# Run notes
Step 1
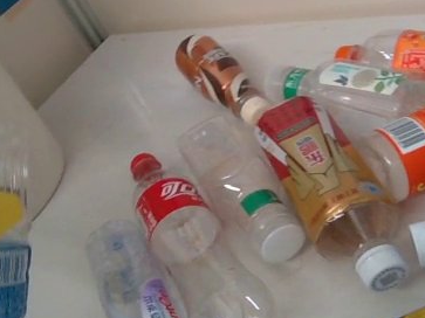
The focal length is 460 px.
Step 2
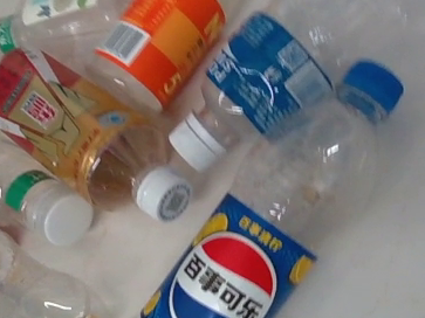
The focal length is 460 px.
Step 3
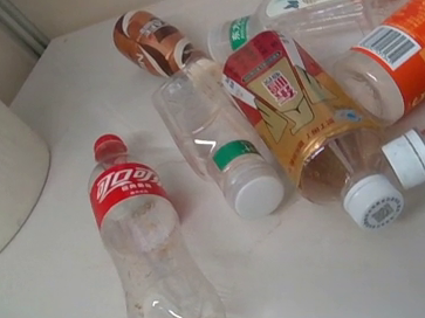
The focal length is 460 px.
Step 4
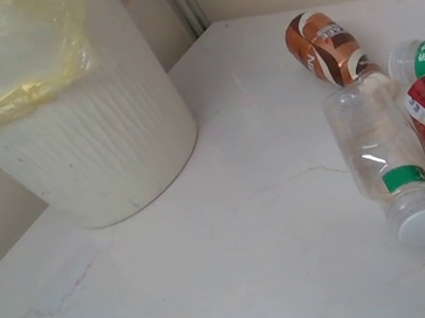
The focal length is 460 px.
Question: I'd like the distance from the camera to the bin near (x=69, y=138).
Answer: 47.4 cm

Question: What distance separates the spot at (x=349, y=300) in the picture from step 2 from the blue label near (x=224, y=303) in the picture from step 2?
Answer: 7.2 cm

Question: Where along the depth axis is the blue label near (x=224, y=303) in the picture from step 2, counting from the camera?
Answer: 20.7 cm

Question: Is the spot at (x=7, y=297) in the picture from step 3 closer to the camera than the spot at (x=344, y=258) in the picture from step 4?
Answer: No

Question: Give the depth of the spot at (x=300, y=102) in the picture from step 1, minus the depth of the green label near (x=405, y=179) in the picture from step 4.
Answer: 7.9 cm

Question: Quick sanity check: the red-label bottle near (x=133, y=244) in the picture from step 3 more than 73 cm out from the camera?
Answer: No

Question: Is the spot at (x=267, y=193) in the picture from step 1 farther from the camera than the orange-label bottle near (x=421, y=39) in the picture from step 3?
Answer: Yes

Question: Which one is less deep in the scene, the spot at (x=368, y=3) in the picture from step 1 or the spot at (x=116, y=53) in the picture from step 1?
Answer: The spot at (x=368, y=3) in the picture from step 1

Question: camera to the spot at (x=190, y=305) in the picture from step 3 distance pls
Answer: 28.7 cm

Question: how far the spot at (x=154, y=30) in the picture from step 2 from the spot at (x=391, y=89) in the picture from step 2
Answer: 14.7 cm

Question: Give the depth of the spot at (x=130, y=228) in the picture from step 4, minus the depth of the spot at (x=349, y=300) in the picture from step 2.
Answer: 30.8 cm

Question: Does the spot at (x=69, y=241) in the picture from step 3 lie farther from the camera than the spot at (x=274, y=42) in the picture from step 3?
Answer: Yes

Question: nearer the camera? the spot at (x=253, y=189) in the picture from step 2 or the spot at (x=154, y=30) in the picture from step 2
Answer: The spot at (x=253, y=189) in the picture from step 2

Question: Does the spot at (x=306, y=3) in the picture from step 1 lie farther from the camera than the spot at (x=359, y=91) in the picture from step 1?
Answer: Yes

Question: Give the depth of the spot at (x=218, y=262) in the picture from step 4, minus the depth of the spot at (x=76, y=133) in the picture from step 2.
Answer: 15.1 cm

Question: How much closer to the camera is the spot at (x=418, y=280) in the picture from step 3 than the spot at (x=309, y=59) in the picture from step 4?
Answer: 25.9 cm

